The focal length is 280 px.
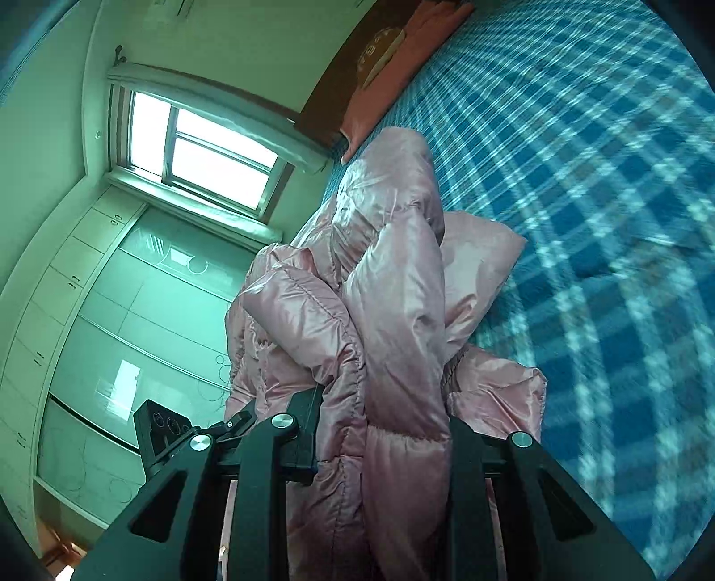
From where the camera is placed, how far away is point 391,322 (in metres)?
0.09

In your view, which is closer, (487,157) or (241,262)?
(487,157)

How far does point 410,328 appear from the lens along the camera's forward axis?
0.09m

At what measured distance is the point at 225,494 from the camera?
0.06m

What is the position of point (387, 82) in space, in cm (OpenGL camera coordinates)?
(10.7, 89.0, -85.9)

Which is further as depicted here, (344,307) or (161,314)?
(161,314)

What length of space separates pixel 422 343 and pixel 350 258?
0.06m

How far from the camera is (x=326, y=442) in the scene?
3.32 inches

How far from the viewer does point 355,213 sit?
12.9cm

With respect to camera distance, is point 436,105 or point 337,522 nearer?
point 337,522

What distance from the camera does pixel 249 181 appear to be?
2.07 m

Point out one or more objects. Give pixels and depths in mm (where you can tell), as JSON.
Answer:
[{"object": "glass-front wardrobe", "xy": [112, 349]}, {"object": "window", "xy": [201, 148]}, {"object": "jacket", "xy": [393, 286], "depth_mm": 99}]

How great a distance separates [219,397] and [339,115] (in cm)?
214.8

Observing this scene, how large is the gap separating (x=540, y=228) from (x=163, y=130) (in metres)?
2.71

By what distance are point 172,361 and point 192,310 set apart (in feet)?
1.54

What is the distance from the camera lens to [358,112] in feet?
3.44

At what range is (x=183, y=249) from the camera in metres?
2.12

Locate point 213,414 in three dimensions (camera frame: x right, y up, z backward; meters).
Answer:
(-1.130, -0.874, -1.742)
